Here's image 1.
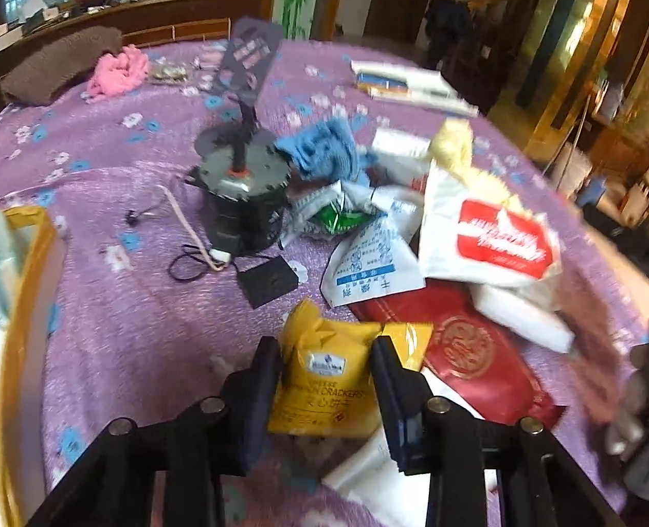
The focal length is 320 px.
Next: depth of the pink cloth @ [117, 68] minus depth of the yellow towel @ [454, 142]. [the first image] 6 in
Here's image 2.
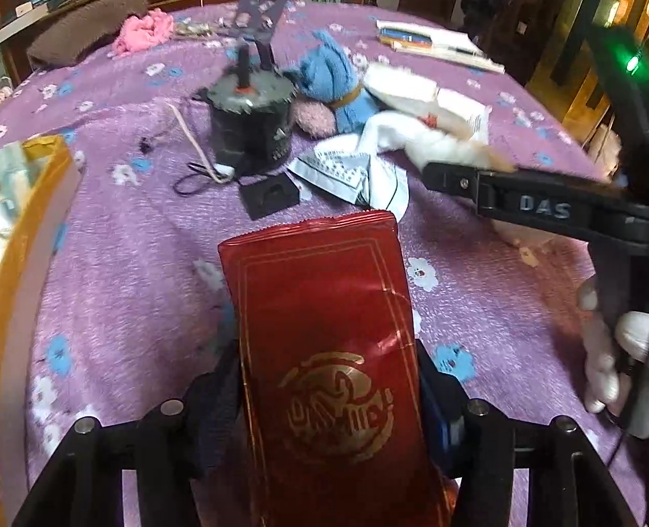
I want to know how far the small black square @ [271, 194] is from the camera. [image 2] 7 in
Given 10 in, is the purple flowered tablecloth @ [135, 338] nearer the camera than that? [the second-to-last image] yep
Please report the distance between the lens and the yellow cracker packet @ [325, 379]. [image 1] 4 in
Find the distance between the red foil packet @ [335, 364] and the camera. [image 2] 4 in
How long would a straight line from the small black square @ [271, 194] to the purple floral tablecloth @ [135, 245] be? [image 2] 3 in
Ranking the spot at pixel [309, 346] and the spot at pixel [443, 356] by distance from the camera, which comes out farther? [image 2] the spot at pixel [443, 356]
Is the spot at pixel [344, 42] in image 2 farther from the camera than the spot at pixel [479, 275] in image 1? yep
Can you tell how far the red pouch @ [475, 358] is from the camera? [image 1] 6 in
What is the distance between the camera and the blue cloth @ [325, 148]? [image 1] 7 in
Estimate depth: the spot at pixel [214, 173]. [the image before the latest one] 7 in
